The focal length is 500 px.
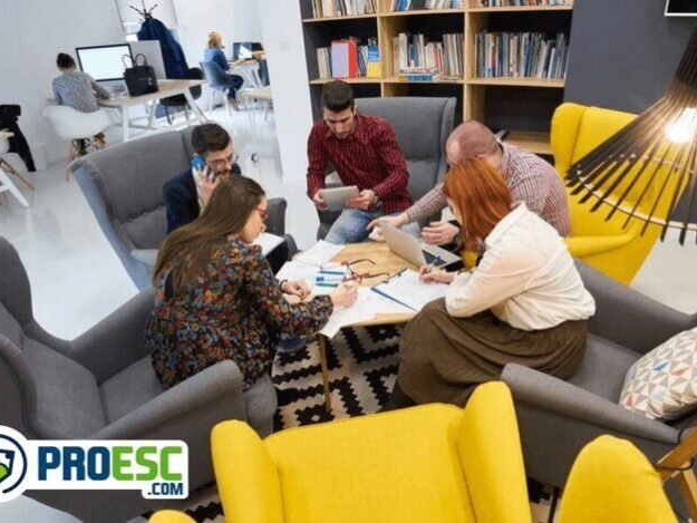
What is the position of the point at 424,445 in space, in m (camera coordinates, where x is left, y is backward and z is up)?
(-0.23, -1.49, -0.55)

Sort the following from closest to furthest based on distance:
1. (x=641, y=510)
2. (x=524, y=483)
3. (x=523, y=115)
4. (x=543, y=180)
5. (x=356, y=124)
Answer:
(x=641, y=510), (x=524, y=483), (x=543, y=180), (x=356, y=124), (x=523, y=115)

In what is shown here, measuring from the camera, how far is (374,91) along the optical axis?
4.65 metres

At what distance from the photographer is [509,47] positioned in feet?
12.2

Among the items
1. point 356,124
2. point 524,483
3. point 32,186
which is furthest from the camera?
point 32,186

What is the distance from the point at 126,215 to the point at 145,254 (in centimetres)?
29

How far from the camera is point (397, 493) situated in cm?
138

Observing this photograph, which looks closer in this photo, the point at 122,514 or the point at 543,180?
the point at 122,514

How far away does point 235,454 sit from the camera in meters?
1.29

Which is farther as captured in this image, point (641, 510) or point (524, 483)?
point (524, 483)

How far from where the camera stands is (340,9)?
13.6 ft

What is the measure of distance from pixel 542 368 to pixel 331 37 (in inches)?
151

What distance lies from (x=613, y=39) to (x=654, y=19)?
0.23m

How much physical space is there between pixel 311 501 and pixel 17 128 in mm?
5799

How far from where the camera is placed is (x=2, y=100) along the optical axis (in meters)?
6.24

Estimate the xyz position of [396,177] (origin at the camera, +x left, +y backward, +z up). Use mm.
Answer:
(-281, -2936, 489)

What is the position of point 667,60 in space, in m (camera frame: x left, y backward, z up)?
(-2.00, -3.12, 1.26)

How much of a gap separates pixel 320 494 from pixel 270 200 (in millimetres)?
1946

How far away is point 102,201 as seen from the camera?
2517mm

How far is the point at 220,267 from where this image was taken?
1637 mm

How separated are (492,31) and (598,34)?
901mm

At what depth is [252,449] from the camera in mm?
1333

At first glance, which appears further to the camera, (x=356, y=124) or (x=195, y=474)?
(x=356, y=124)
